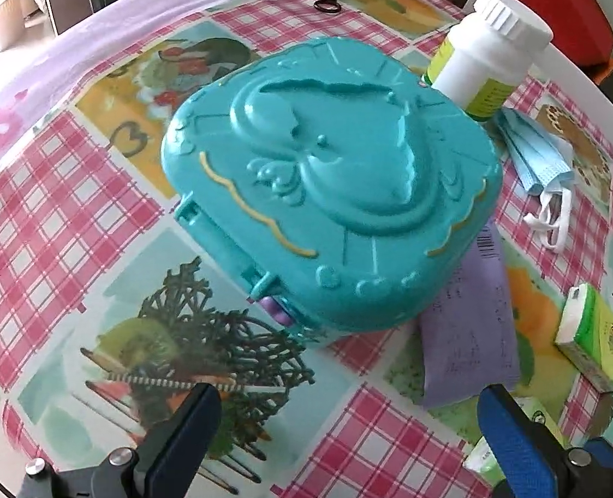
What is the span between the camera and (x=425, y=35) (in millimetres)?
263

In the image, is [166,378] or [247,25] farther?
[247,25]

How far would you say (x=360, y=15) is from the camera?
257 mm

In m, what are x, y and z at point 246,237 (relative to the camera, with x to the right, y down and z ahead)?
(-0.012, -0.003, 0.067)

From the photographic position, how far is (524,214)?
0.192 metres

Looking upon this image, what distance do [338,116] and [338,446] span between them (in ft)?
0.404

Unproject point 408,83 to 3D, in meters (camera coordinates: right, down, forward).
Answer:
(0.029, -0.051, 0.090)

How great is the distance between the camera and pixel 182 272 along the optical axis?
144mm

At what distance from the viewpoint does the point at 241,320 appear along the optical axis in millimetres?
140

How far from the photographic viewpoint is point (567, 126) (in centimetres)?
25.8

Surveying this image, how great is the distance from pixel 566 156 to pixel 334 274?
247mm

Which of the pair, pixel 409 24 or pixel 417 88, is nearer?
pixel 417 88

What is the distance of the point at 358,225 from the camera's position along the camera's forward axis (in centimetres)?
6.6

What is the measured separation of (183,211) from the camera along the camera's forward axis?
0.233 ft

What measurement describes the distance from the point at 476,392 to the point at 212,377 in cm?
12.0

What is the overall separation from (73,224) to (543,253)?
27.9cm

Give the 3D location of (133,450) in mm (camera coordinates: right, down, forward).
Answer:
(-47, 49, 67)

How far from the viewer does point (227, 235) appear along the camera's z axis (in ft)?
0.229

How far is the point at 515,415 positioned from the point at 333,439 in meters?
0.077

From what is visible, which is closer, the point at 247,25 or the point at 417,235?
the point at 417,235

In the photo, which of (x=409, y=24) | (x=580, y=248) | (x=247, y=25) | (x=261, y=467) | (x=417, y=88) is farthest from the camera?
(x=409, y=24)

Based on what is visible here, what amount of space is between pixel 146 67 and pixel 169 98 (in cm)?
4.1

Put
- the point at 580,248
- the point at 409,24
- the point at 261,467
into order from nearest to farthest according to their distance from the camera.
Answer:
1. the point at 261,467
2. the point at 580,248
3. the point at 409,24
